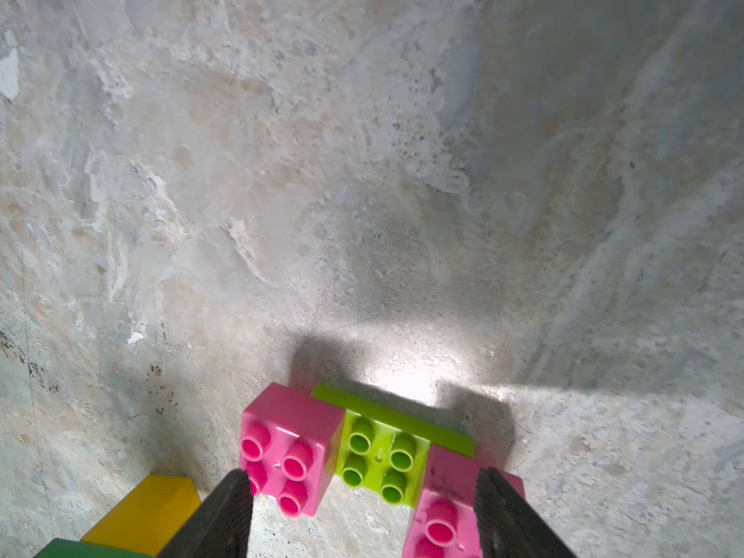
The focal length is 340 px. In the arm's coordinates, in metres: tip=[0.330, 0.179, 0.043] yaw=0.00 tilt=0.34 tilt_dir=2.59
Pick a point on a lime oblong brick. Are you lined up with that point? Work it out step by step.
Lime oblong brick: pixel (381, 457)
Going straight down, the gripper lands at: (384, 419)
Gap right in the image ≈ 0.000 m
Gap up in the image ≈ -0.014 m
Image right, in the arm's axes = (cos(yaw), sin(yaw)) = (cos(0.00), sin(0.00)) = (1.000, 0.000)
Image up, in the arm's axes = (-sin(yaw), cos(yaw)) = (0.000, 1.000)
Move = gap right × image right + gap up × image up = 0.000 × (1.000, 0.000) + (-0.014) × (0.000, 1.000) = (0.000, -0.014) m
New position = tip + move = (0.330, 0.179) + (0.000, -0.014) = (0.330, 0.165) m
Distance to move = √(0.000² + (-0.014)²) = 0.014 m
Lined up (within 0.02 m)? 0.014 < 0.02, so yes
